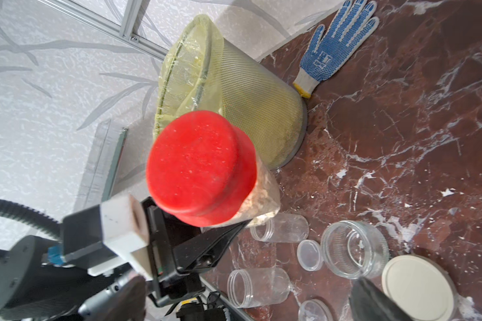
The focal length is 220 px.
Question: What is the distance that the fingertips are from the red cap (cm)?
Answer: Approx. 6.2 cm.

